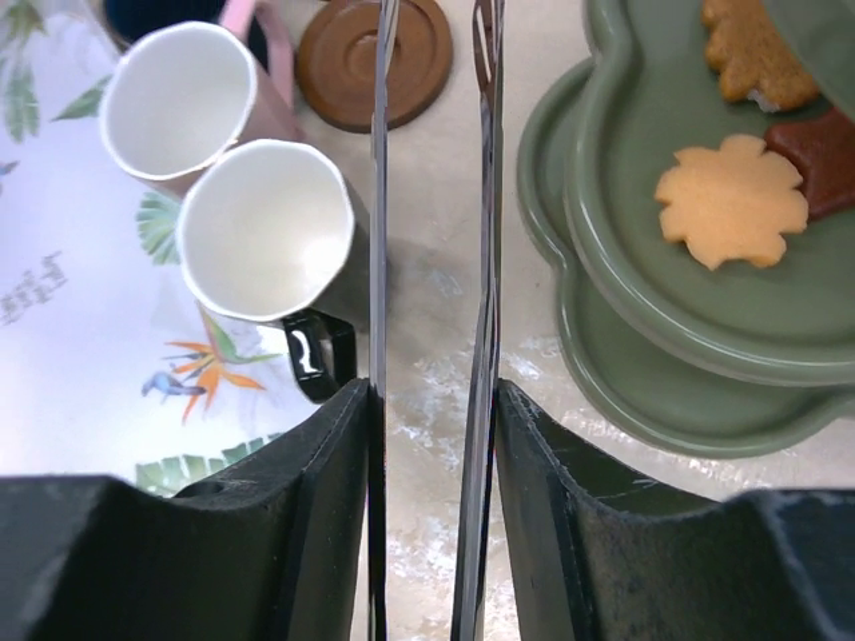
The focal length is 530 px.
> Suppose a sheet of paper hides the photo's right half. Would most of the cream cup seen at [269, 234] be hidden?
no
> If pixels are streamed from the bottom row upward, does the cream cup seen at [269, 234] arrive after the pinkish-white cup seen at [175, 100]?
no
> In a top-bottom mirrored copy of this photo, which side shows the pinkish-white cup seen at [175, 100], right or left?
left
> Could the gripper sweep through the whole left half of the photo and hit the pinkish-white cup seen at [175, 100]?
yes
